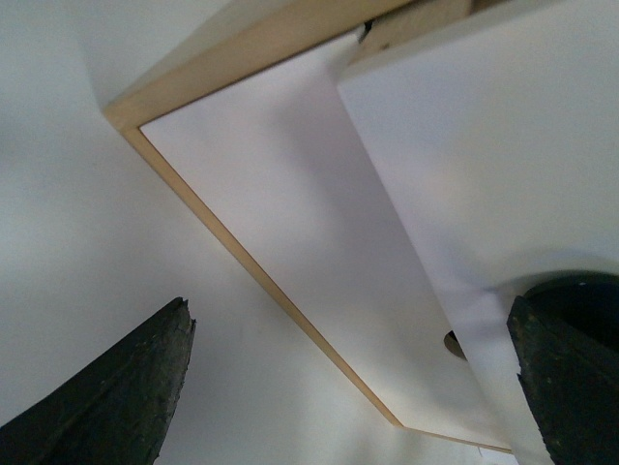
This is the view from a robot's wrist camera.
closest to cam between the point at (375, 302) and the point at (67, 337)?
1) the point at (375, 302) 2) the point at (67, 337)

2

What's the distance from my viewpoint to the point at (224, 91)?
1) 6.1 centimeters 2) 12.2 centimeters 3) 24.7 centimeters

2

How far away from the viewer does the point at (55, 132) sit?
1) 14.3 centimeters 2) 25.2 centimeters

1

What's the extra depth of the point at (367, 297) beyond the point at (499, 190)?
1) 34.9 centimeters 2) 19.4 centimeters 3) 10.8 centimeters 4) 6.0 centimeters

3

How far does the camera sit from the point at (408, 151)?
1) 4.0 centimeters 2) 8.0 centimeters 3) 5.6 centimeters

2

